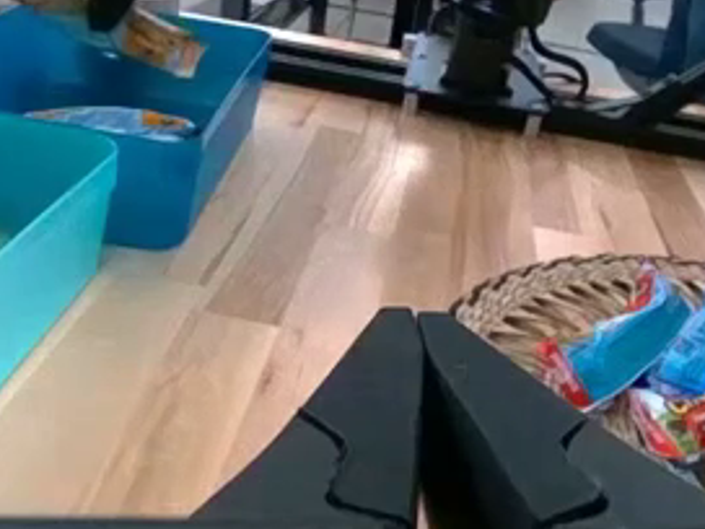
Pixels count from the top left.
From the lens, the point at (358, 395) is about 3.1 in away.
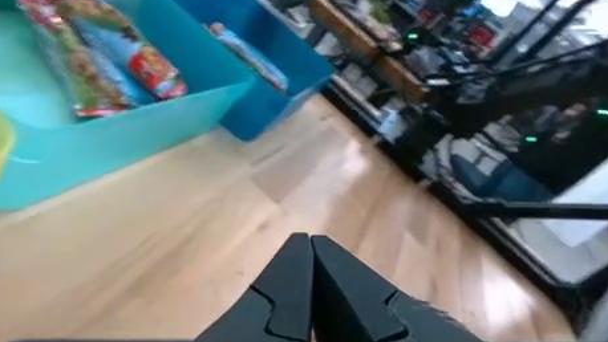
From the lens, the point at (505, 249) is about 29.1 in away.
